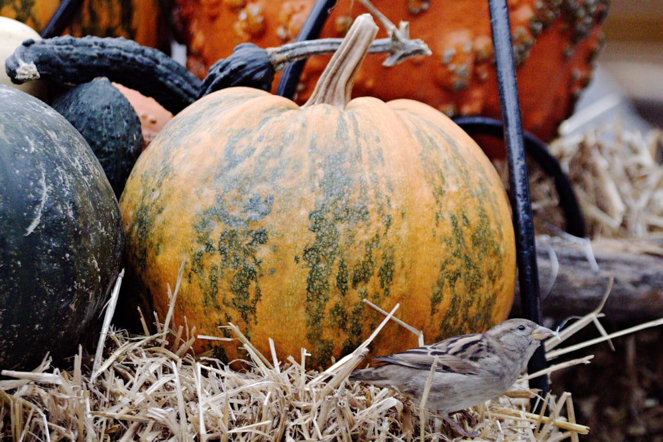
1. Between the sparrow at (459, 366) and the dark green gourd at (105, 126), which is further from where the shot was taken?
dark green gourd
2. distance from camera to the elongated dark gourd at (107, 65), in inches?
31.7
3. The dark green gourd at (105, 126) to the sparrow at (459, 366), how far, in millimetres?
337
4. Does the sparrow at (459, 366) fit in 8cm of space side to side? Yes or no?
yes
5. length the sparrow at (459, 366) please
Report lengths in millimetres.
131
